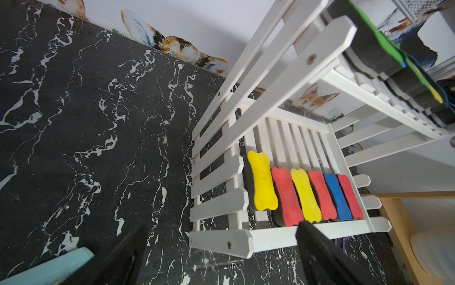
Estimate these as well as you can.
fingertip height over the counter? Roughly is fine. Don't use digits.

Twenty-one centimetres

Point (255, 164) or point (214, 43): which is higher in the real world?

Point (255, 164)

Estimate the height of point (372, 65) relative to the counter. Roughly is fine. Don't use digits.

Twenty-nine centimetres

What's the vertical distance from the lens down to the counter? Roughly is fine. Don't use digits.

Thirty-one centimetres

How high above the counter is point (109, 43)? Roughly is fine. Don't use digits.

Zero centimetres

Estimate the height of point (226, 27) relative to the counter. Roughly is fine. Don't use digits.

Eleven centimetres

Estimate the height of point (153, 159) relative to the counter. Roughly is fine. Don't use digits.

Zero centimetres

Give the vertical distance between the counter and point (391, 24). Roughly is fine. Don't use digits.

Thirty-one centimetres

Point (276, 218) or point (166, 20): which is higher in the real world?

Point (276, 218)

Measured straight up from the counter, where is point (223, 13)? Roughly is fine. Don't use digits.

Thirteen centimetres

